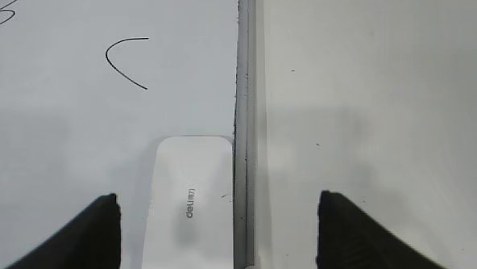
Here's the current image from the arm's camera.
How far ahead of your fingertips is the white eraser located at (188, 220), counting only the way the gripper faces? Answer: 12.5 centimetres
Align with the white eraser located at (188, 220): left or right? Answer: Left
